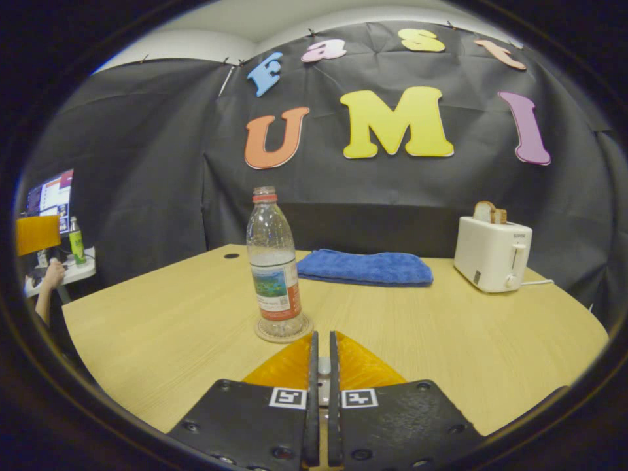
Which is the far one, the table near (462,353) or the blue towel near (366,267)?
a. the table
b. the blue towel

b

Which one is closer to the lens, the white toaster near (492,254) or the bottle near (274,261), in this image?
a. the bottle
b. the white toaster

a

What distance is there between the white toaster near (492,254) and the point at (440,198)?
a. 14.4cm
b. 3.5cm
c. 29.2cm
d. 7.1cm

c

